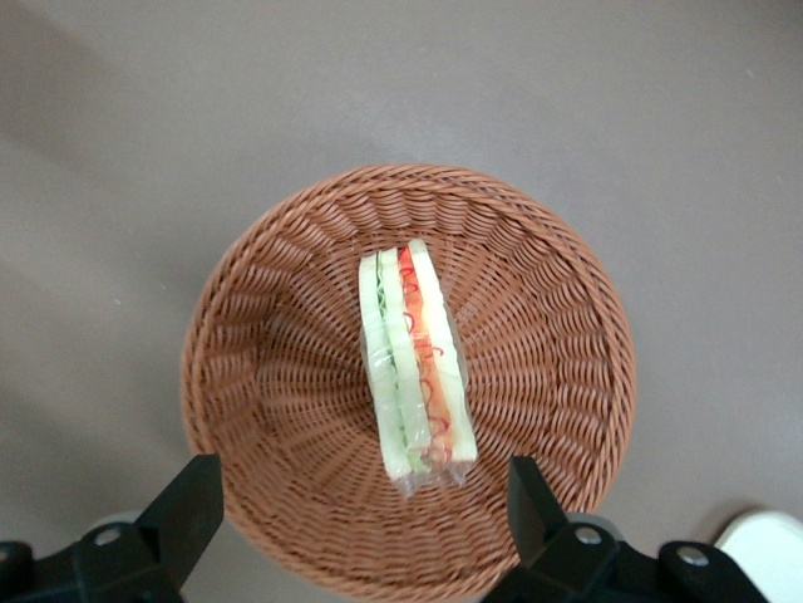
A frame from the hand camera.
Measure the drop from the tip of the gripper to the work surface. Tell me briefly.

The drop is 19.8 cm.

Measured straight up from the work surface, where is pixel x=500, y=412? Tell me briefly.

Its height is 1.6 cm.

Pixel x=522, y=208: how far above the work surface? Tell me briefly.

It's 5.5 cm up.

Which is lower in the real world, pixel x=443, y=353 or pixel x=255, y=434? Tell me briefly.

It's pixel x=255, y=434.

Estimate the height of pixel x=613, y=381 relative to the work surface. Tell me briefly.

Its height is 5.4 cm.

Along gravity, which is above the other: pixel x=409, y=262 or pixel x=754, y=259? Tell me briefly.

It's pixel x=409, y=262.

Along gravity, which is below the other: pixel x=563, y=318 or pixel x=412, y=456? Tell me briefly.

Pixel x=563, y=318 is lower.

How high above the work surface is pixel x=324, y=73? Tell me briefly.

Its height is 0.0 cm.

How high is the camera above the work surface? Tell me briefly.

The camera is at 35.5 cm.

